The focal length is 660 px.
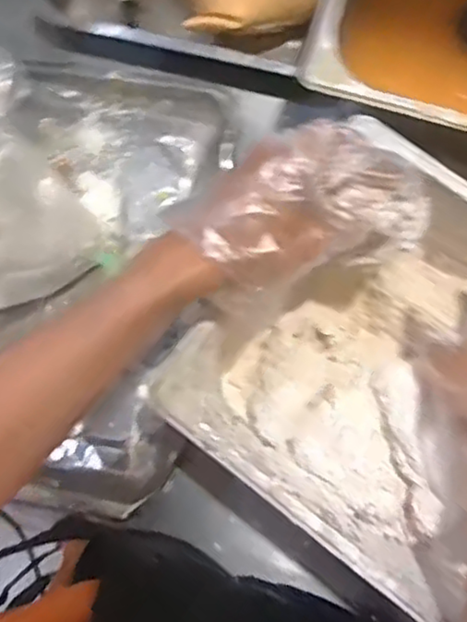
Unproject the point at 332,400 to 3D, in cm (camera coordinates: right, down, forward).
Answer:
(8.0, 6.7, 52.7)

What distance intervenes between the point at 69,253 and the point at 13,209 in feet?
0.192

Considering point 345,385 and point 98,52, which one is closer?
point 345,385

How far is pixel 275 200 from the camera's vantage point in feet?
1.211

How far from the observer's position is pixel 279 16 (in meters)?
0.547

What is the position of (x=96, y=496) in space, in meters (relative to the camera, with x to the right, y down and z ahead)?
(-0.108, 0.143, 0.564)

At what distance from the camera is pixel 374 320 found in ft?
1.862

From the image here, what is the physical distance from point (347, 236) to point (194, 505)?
314mm

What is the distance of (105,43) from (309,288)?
11.75 inches

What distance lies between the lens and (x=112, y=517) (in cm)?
56.1

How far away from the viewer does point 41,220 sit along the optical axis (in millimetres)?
549

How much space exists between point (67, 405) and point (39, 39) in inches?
16.53

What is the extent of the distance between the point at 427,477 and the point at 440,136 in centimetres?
31.9

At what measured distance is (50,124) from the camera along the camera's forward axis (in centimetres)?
63.1

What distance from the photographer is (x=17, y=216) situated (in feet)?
1.759

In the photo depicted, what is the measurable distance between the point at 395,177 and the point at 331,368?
191mm

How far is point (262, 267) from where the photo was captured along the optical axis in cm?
38.8

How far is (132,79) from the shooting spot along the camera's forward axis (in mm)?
604

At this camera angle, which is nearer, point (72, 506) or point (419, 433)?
point (419, 433)

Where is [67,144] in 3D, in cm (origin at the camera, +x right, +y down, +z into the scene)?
(-15.8, -16.5, 62.8)
